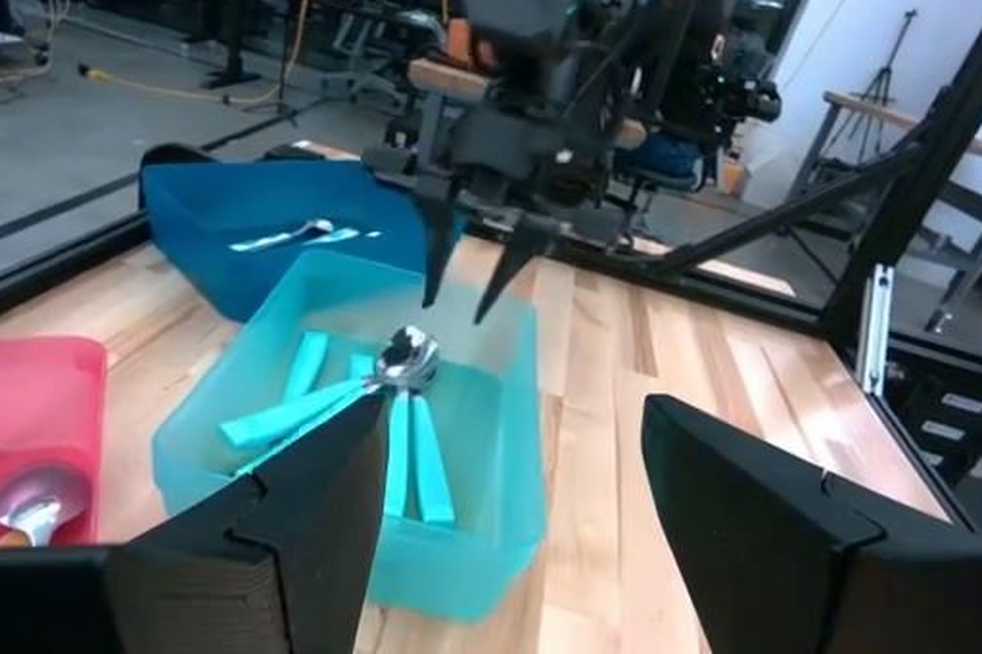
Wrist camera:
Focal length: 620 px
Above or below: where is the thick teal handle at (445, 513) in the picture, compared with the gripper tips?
below

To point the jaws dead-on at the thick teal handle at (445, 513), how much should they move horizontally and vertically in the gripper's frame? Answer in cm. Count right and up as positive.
[-1.8, -16.9]

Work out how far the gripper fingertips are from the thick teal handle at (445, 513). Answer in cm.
25.9

